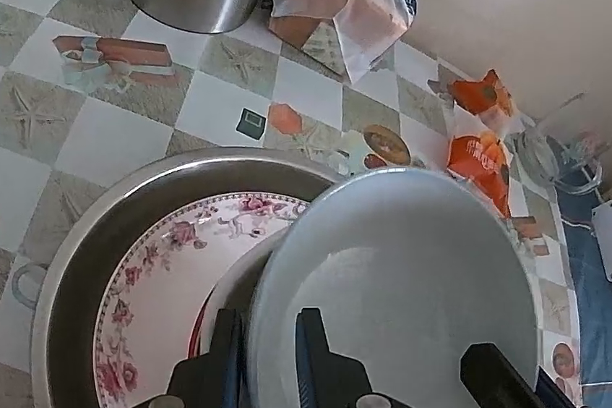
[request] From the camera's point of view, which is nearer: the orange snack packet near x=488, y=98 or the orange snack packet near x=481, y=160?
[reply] The orange snack packet near x=481, y=160.
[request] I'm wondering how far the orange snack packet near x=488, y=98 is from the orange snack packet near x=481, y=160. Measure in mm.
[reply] 118 mm.
